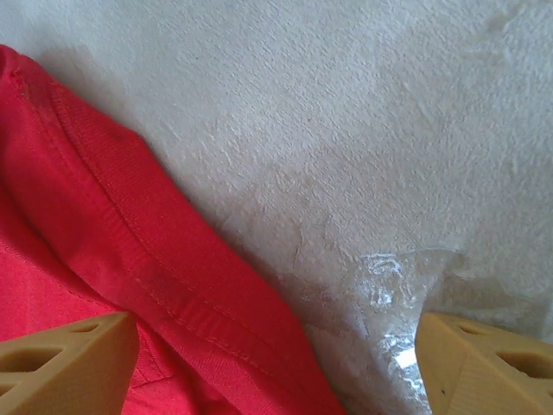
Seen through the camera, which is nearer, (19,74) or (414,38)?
(414,38)

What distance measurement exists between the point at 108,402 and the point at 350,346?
6.7 cm

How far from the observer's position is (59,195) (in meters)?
0.106

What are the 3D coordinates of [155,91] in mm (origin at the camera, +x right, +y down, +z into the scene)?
(-35, -34, 100)

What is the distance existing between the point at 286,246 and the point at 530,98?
67 millimetres

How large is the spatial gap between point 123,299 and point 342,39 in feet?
0.299

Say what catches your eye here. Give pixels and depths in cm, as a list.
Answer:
- stitched hem [155,218]: 9.9 cm

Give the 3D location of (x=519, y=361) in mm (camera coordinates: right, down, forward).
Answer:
(48, 31, 66)

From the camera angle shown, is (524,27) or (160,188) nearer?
(524,27)

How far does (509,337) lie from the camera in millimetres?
71

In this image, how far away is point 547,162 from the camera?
7.0cm

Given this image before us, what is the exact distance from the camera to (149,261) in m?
0.097

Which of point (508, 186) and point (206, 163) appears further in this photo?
point (206, 163)

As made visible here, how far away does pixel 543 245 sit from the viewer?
75 millimetres

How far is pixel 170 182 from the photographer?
10.6 cm

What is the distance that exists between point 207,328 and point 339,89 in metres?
0.071

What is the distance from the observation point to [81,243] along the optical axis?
0.347ft

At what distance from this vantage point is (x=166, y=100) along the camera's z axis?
10.0cm
